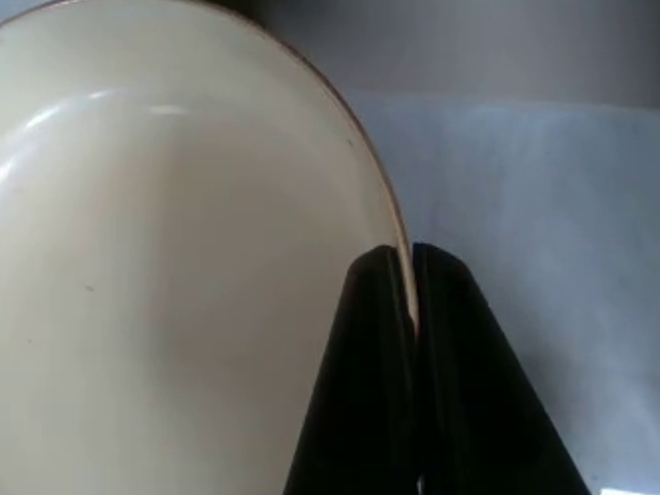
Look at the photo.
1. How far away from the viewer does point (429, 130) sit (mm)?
726 mm from the camera.
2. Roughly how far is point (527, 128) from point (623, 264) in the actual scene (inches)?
About 6.9 in.
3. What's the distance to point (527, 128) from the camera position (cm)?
Approximately 69.9 cm.
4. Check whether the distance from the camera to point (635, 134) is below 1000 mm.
yep
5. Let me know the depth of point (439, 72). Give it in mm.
Its depth is about 612 mm.
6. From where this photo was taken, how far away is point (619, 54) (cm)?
Depth: 54.6 cm.
